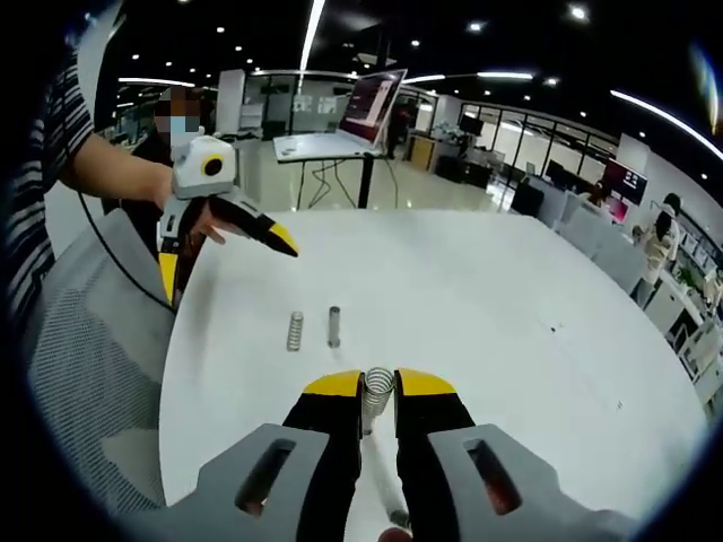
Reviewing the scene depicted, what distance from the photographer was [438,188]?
12.915 feet

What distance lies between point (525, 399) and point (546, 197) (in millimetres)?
4313

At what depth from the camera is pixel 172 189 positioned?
19.5 centimetres

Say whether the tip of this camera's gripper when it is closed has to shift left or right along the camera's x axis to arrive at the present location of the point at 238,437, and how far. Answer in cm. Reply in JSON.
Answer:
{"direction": "left", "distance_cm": 12.8}

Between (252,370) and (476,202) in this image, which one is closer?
(252,370)

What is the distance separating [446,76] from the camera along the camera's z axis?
13.086ft

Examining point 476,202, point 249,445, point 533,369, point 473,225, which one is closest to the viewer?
point 249,445

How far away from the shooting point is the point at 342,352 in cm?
26.5

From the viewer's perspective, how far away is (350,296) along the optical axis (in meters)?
0.347

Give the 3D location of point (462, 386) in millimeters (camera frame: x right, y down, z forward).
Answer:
(107, 139, 240)

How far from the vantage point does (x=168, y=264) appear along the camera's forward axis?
162 millimetres

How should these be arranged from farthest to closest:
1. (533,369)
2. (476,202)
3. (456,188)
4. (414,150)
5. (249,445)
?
(414,150) > (456,188) > (476,202) > (533,369) > (249,445)

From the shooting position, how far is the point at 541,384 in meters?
0.237

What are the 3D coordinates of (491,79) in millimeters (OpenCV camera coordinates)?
(2645, -4113, 3482)

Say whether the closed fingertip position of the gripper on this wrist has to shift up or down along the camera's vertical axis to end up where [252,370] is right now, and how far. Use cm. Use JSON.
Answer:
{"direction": "down", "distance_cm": 5.2}

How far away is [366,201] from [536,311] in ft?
2.229

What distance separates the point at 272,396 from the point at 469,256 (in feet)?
1.500

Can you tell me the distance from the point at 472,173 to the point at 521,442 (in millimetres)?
5239

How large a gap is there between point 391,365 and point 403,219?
42.7 centimetres

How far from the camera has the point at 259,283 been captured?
1.110 feet

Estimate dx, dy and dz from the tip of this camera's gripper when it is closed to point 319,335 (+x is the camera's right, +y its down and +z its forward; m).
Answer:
(-0.067, 0.022, 0.155)

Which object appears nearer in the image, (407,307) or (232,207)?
(232,207)

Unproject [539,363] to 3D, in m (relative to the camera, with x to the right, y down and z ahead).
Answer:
(0.249, 0.141, 0.268)

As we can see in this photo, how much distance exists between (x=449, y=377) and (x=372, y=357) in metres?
0.095

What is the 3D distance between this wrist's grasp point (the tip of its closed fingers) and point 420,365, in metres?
0.156

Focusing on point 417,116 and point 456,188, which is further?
point 417,116

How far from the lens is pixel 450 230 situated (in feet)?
1.951
